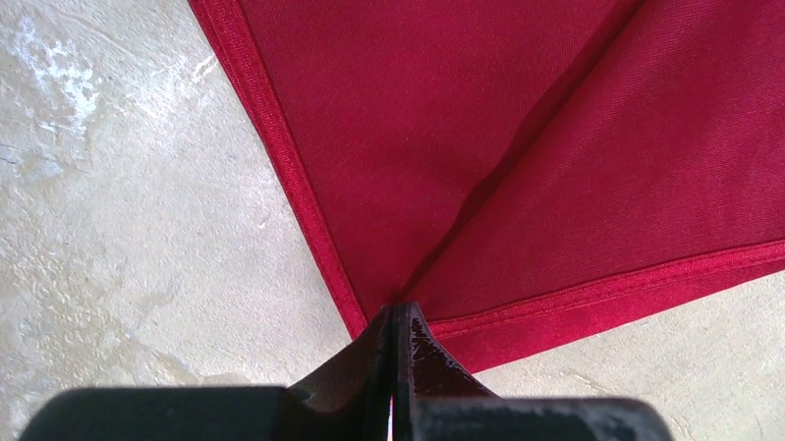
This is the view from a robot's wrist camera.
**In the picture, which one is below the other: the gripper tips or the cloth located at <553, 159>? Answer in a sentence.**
In the picture, the gripper tips are below the cloth located at <553, 159>.

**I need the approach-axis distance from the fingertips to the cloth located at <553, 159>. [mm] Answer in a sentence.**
The approach-axis offset between the TCP and the cloth located at <553, 159> is 31 mm.

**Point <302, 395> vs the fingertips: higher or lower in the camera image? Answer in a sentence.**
Point <302, 395> is lower in the camera image.

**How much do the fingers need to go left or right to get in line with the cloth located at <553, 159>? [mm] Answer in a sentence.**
Compared with the fingertips, the cloth located at <553, 159> sits off to the side by 51 mm right.

